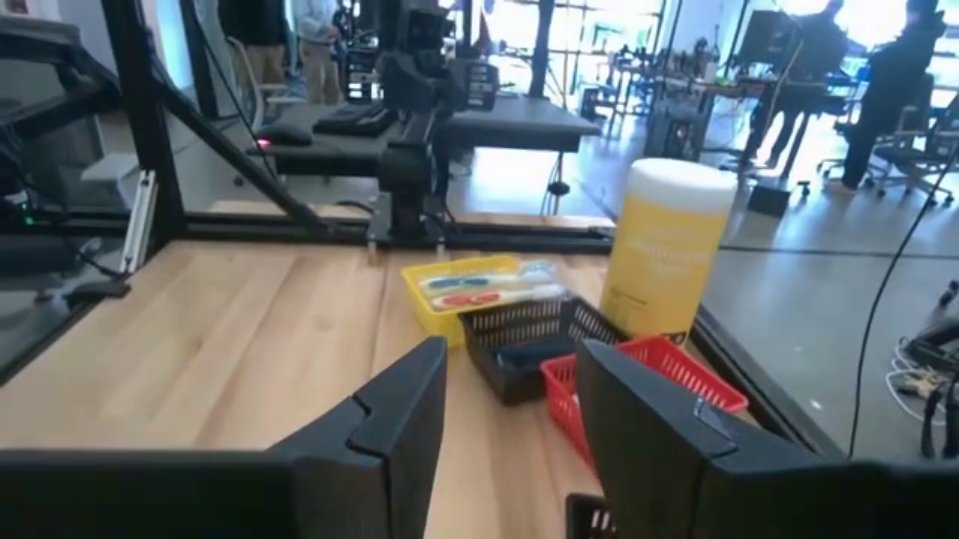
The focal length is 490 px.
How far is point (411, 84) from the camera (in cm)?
53.7
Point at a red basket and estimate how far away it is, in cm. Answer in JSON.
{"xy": [651, 351], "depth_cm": 49.8}
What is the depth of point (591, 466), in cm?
41.1
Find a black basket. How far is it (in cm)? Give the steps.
Location: (544, 327)
Edge pixels: (473, 362), (616, 329)
Span in pixels = √((616 - 473)² + (362 - 329)²) = 147 px
Physical span ≈ 16.1 cm
Distance from the camera = focal length · physical span / span in pixels = 490 · 16.1 / 147 = 53.7 cm
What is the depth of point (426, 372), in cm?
8.5
